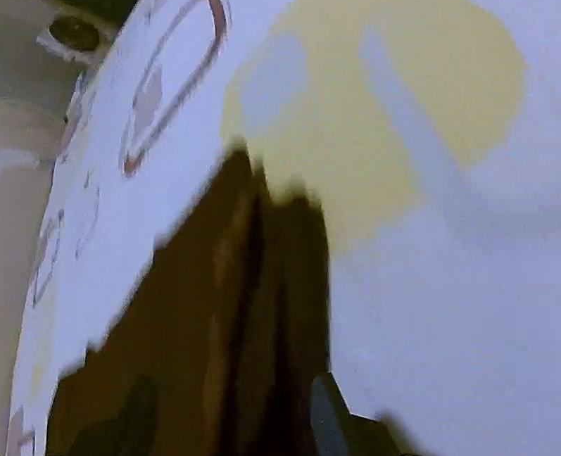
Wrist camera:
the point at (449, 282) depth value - 5 in
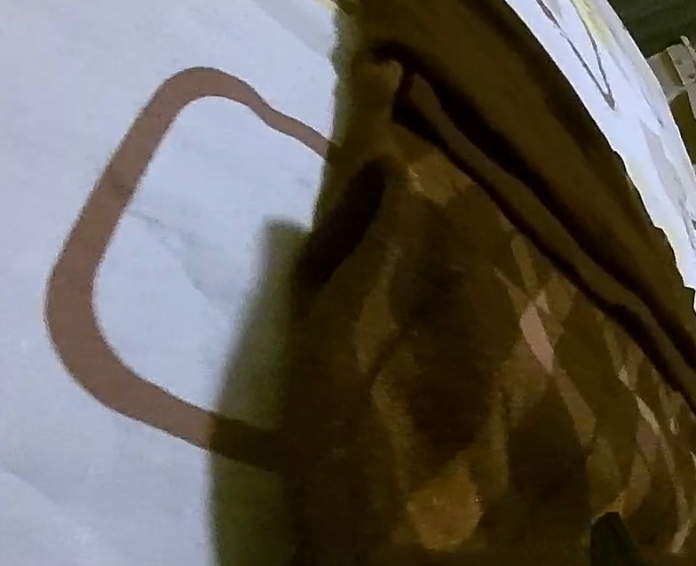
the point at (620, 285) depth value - 11 in
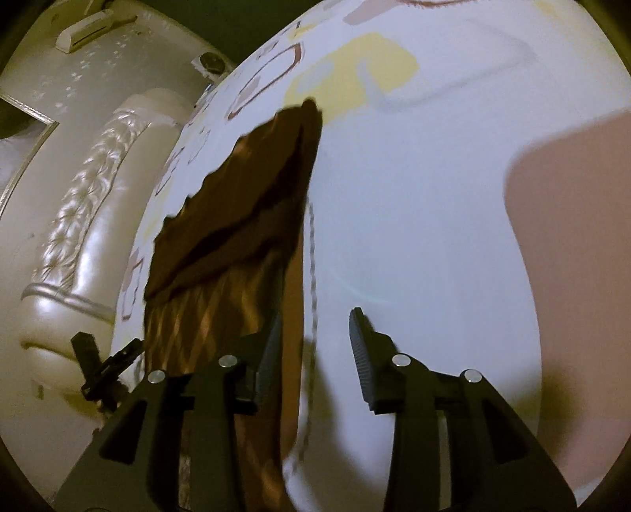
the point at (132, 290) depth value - 25 in
